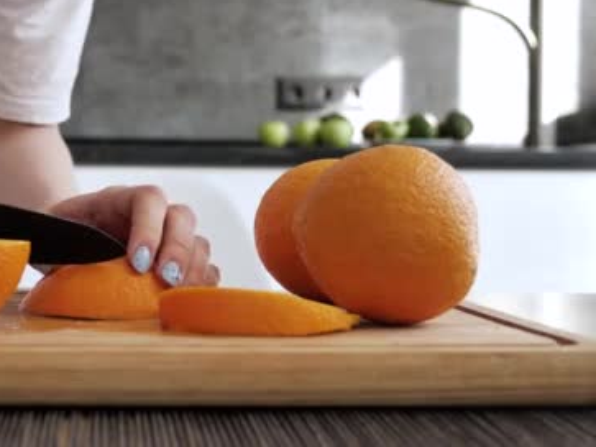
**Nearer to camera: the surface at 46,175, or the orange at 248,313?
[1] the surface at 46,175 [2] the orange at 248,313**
[2] the orange at 248,313

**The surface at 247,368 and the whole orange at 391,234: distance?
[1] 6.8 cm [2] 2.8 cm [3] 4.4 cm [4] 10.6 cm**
[4] 10.6 cm

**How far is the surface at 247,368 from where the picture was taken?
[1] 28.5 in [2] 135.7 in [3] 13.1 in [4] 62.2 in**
[1] 28.5 in

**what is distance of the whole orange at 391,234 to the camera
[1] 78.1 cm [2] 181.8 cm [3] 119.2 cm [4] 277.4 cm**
[1] 78.1 cm

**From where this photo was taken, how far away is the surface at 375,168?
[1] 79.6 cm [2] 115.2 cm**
[1] 79.6 cm

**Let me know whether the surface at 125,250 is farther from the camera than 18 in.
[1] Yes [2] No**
[1] Yes

